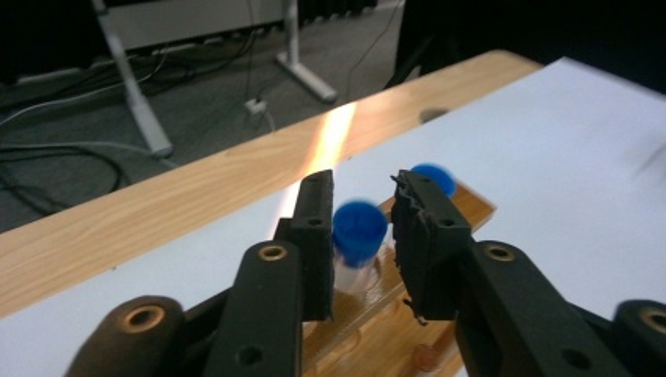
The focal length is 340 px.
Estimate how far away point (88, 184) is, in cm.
114.0
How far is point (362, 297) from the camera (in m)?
0.112
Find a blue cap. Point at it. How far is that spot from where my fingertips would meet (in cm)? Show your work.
Where the fingertips would meet: at (361, 211), depth ≈ 11.4 cm
Blue cap: at (358, 219), depth ≈ 9.1 cm
Ahead = object depth − fingertip depth = 9.1 − 11.4 = -2.3 cm
Right of the fingertips ≈ -0.3 cm
Down from the fingertips ≈ 0.1 cm
Total distance = √(ahead² + right² + down²) = √((-2.3)² + (-0.3)² + 0.1²) = 2.3 cm
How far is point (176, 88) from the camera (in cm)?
158.9
